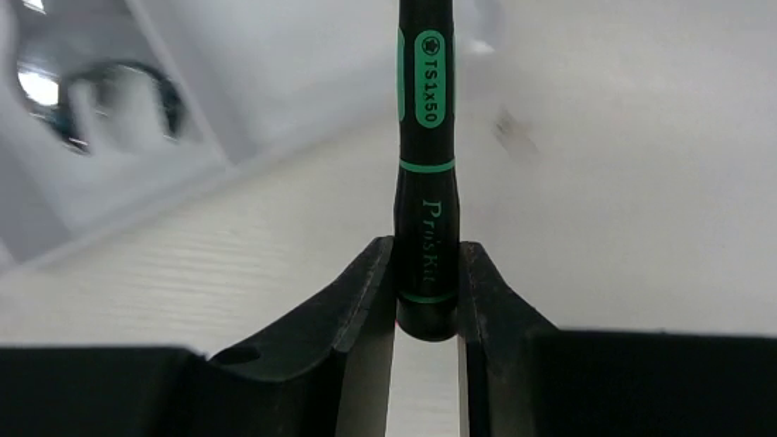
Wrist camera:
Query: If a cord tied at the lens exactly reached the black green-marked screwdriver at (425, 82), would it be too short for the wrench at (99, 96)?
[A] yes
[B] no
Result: A
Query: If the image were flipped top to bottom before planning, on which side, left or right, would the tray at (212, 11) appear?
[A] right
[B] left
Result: B
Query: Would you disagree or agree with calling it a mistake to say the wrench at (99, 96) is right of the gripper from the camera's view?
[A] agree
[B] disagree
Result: A
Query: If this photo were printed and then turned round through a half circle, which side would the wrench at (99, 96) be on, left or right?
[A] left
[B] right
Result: B
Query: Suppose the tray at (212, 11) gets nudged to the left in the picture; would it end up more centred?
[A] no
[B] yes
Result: A
